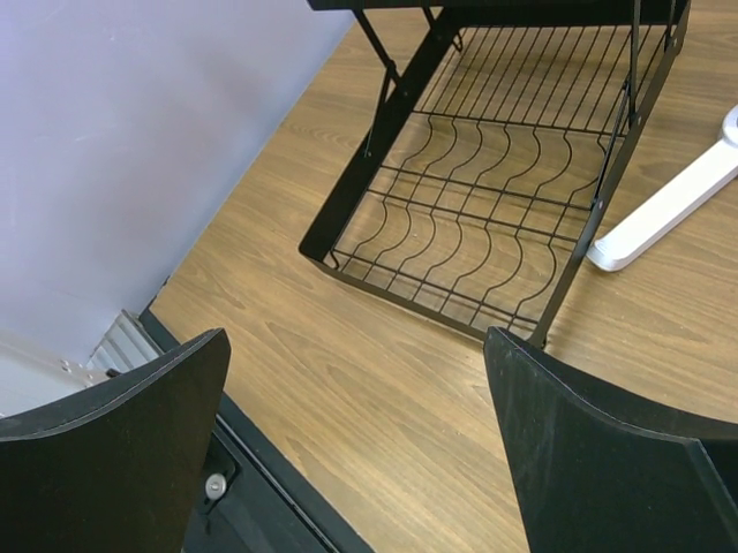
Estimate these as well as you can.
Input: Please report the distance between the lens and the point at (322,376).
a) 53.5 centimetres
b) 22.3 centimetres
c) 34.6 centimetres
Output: a
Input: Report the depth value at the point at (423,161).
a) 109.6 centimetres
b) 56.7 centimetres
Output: b
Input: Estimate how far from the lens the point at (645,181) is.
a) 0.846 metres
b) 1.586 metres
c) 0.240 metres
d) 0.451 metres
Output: d
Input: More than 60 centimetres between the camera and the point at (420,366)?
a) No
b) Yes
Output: a
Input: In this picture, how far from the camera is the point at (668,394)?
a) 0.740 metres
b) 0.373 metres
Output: b
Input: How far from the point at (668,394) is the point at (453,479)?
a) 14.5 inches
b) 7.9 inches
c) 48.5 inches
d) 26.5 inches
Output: b
